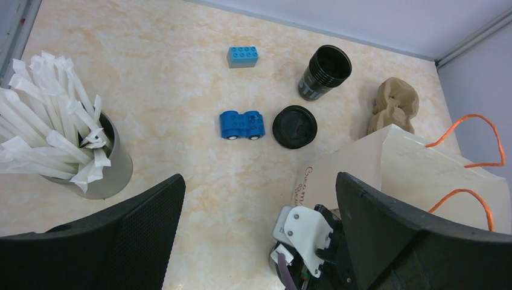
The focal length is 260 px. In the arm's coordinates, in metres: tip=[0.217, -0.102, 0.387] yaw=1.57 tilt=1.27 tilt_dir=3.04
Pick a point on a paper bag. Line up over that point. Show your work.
Paper bag: pixel (416, 172)
Going straight down, the gripper lands at: (197, 227)
Error right in the image ~ 0.336 m
Error up in the image ~ 0.084 m
Image right, in the arm's axes = (cos(yaw), sin(yaw)) = (cos(1.57), sin(1.57)) = (0.001, 1.000)
Image up, in the arm's axes = (-sin(yaw), cos(yaw)) = (-1.000, 0.001)
Move = error right * image right + error up * image up = 0.336 * (0.001, 1.000) + 0.084 * (-1.000, 0.001) = (-0.084, 0.336) m
New position = tip + move = (0.217, -0.102) + (-0.084, 0.336) = (0.133, 0.234) m
Distance to move = sqrt((-0.084)**2 + 0.336**2) = 0.346 m
Lined up to begin with (within 0.02 m)? 0.346 >= 0.02, so no
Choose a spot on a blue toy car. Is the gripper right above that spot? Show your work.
Blue toy car: pixel (240, 125)
Going straight down, the gripper lands at: (197, 227)
Error right in the image ~ 0.065 m
Error up in the image ~ 0.201 m
Image right, in the arm's axes = (cos(yaw), sin(yaw)) = (cos(1.57), sin(1.57)) = (0.001, 1.000)
Image up, in the arm's axes = (-sin(yaw), cos(yaw)) = (-1.000, 0.001)
Move = error right * image right + error up * image up = 0.065 * (0.001, 1.000) + 0.201 * (-1.000, 0.001) = (-0.201, 0.065) m
New position = tip + move = (0.217, -0.102) + (-0.201, 0.065) = (0.016, -0.037) m
Distance to move = sqrt((-0.201)**2 + 0.065**2) = 0.211 m
Lined up (within 0.02 m)? 0.211 >= 0.02, so no
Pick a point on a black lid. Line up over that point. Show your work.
Black lid: pixel (294, 126)
Going straight down, the gripper lands at: (197, 227)
Error right in the image ~ 0.185 m
Error up in the image ~ 0.215 m
Image right, in the arm's axes = (cos(yaw), sin(yaw)) = (cos(1.57), sin(1.57)) = (0.001, 1.000)
Image up, in the arm's axes = (-sin(yaw), cos(yaw)) = (-1.000, 0.001)
Move = error right * image right + error up * image up = 0.185 * (0.001, 1.000) + 0.215 * (-1.000, 0.001) = (-0.215, 0.185) m
New position = tip + move = (0.217, -0.102) + (-0.215, 0.185) = (0.002, 0.083) m
Distance to move = sqrt((-0.215)**2 + 0.185**2) = 0.284 m
Lined up to begin with (within 0.02 m)? 0.284 >= 0.02, so no
